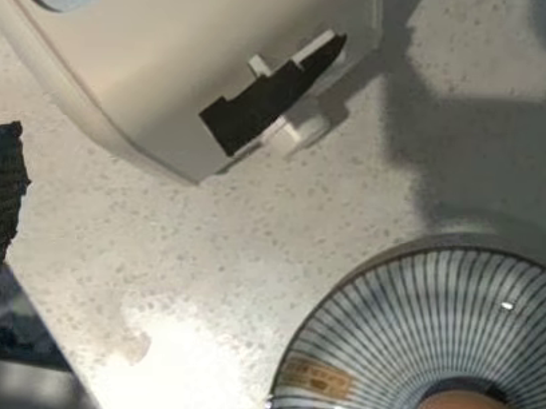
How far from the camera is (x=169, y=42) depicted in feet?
0.939

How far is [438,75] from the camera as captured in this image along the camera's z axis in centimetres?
41.7

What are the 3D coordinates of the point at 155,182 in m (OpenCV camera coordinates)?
(-0.057, -0.011, 0.421)

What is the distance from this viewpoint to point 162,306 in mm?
419

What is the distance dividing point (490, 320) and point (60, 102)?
8.38 inches

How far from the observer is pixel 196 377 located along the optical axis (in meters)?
0.417

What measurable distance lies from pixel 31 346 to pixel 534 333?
248 millimetres

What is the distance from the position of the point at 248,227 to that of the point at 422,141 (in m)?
0.092

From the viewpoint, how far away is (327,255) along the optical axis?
1.345 ft

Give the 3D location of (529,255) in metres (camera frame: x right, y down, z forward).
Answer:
(0.117, 0.024, 0.397)

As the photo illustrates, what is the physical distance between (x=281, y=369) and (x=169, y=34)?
17.2cm

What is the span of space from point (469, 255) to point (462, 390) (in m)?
0.061

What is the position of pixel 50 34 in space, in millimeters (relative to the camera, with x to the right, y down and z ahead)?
(-74, -57, 287)

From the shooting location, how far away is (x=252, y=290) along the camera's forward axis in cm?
41.4

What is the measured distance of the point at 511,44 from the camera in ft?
1.362

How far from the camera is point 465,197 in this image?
0.405 meters

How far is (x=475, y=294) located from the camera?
38.7cm

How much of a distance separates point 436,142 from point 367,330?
9.5 cm
